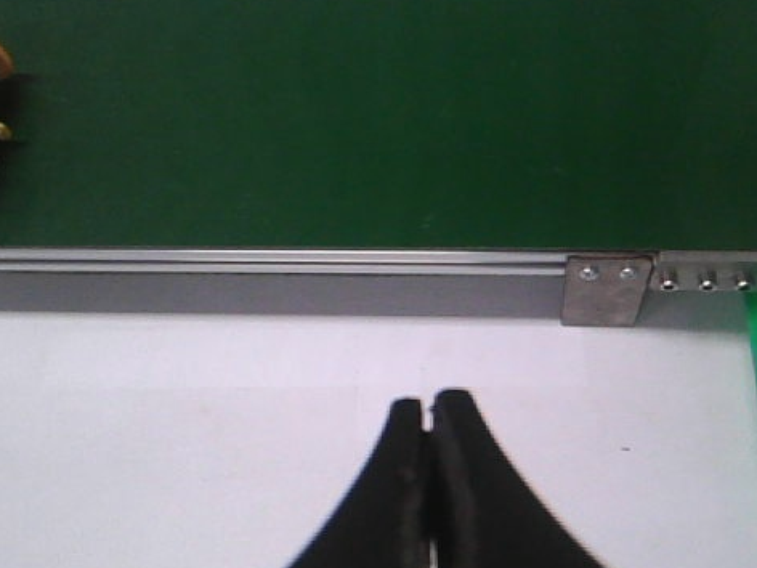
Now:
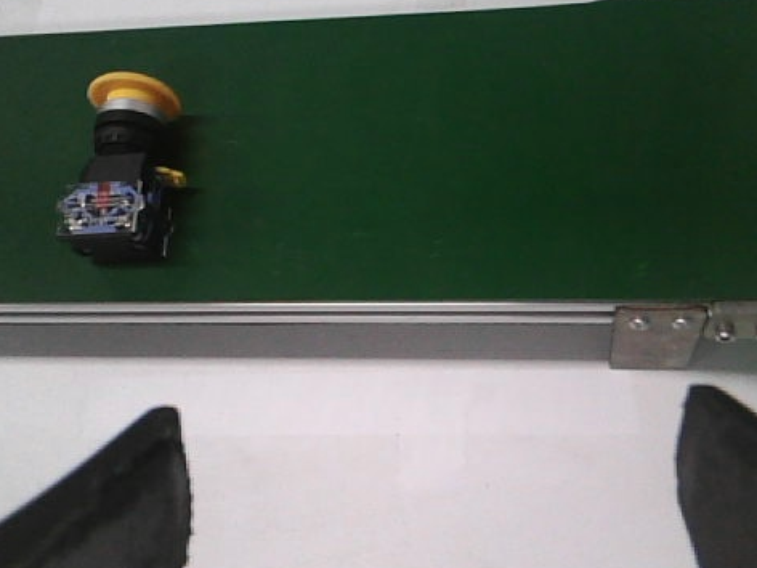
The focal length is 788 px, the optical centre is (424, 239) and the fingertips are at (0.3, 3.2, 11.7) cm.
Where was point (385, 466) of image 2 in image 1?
[343, 415]
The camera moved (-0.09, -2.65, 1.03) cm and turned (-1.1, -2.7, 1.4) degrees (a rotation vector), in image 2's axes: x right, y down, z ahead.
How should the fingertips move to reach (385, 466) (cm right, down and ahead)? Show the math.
Same point in image 1: (343, 415)
Lens distortion: small
Without the rotation = (343, 415) rotated by (1.1, 2.7, -1.4) degrees = (385, 400)
Disparity in y = 400 - 466 = -66 px
Pixels from centre = 400 - 239 = 161 px
Depth = (focal length × move down - pixels from centre × move ahead) / disparity = (788 × (-2.65) - 161 × 1.03) / (-66) = (-2088.2 - 165.83) / (-66) = -2254.03 / (-66) = 34.2 cm
Right of the camera = (x - centre x) × depth / focal length = (385 - 424) × 34.2 / 788 = -1.7 cm
Down from the camera = (y - centre y) × depth / focal length = (466 - 239) × 34.2 / 788 = 9.9 cm
From the fingertips = (right, down, depth) - fingertips = (-1.7, 9.9, 34.2) - (0.3, 3.2, 11.7) = (-2.0, 6.7, 22.5) cm
Is that point where the fingertips would close? no
